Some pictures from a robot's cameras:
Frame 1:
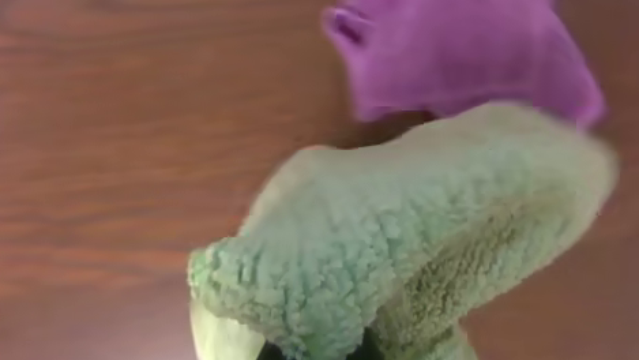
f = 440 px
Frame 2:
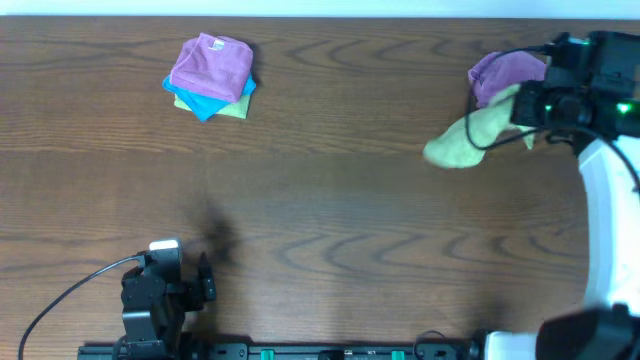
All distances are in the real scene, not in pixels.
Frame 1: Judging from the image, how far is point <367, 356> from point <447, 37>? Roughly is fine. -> 28 centimetres
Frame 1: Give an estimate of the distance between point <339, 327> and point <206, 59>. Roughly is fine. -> 33 centimetres
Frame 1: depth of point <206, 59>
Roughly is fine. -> 36 centimetres
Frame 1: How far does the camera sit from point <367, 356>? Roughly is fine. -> 7 centimetres
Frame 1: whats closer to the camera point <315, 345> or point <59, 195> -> point <315, 345>
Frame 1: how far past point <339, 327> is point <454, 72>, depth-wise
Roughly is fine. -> 24 centimetres
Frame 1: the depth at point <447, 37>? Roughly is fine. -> 30 centimetres
